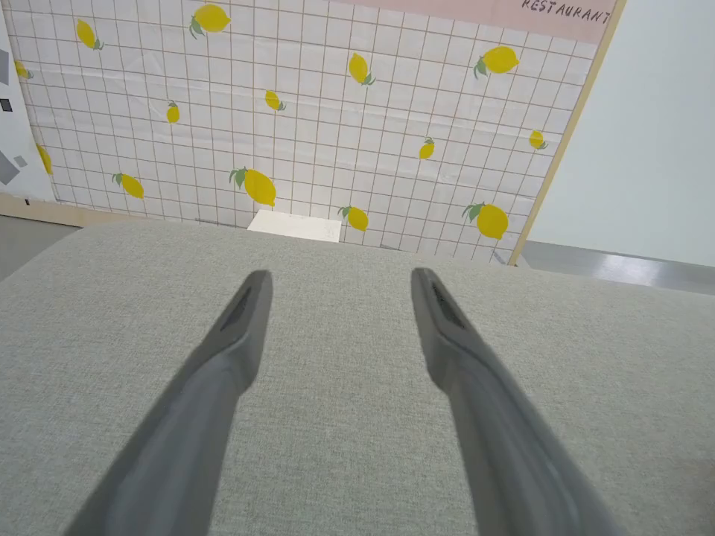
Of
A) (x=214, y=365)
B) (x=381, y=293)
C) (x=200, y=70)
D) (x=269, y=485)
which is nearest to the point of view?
(x=214, y=365)

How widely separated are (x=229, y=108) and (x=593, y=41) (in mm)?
762

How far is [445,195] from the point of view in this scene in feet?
2.959

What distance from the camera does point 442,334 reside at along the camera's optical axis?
9.7 cm

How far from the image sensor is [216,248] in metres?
0.391

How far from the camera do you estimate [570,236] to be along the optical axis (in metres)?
1.157

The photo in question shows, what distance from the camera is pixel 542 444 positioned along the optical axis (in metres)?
0.070

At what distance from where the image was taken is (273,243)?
41.5 centimetres

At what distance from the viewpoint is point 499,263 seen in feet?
3.276

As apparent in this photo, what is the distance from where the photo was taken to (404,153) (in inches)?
33.35

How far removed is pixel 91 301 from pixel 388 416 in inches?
10.45

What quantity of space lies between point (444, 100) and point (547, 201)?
0.504 metres

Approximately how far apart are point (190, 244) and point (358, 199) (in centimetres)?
56.9

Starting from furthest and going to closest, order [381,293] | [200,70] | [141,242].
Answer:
[200,70] > [141,242] > [381,293]

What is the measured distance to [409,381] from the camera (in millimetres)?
269

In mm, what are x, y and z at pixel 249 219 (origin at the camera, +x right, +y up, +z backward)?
(-288, 129, -948)

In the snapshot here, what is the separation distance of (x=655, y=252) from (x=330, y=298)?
127.4 cm

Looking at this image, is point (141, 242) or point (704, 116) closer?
point (141, 242)

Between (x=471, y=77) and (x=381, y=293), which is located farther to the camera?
(x=471, y=77)

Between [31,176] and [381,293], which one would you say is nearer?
[381,293]

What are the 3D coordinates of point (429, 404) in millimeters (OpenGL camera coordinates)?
(48, -92, -255)

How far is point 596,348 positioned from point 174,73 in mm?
886

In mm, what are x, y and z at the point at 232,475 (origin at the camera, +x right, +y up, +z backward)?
(-69, -114, -197)
